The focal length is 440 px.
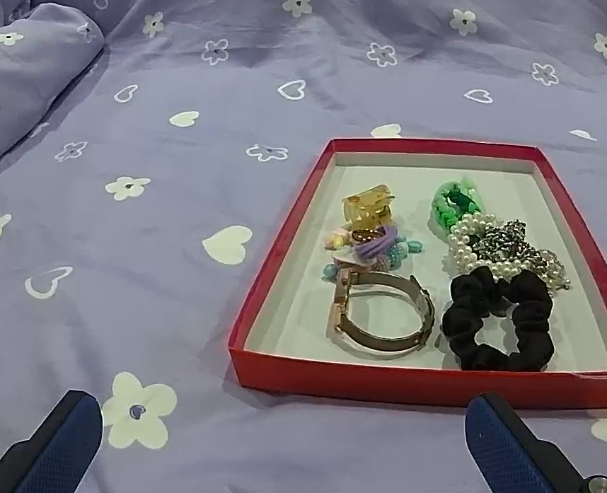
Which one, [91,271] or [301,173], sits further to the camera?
[301,173]

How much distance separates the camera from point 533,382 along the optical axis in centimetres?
16.6

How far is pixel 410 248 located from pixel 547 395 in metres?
0.153

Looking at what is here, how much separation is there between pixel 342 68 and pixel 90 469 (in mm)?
530

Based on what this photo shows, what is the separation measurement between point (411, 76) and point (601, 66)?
0.322m

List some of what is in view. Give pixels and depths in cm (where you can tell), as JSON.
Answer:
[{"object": "red tray", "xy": [435, 383], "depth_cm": 17.9}, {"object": "green band", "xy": [456, 206]}, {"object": "black scrunchie", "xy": [499, 322], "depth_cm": 23.0}, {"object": "watch", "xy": [378, 312], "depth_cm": 25.4}, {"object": "purple bedspread", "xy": [233, 18], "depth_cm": 57.1}]

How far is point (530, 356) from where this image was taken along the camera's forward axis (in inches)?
7.18

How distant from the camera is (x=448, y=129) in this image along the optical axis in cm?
46.6

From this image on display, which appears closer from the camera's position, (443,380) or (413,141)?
(443,380)

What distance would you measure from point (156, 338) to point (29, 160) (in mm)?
379

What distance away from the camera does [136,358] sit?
0.734 ft

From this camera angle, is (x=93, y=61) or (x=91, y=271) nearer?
(x=91, y=271)

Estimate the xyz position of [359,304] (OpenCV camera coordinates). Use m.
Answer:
(0.033, 0.035, 0.261)

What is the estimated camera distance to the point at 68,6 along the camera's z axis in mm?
625

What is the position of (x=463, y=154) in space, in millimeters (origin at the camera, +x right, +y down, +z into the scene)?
(157, -91, 403)

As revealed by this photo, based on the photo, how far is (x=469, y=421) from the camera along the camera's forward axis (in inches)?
4.12

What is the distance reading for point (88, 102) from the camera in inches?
22.50

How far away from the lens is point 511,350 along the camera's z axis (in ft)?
0.697
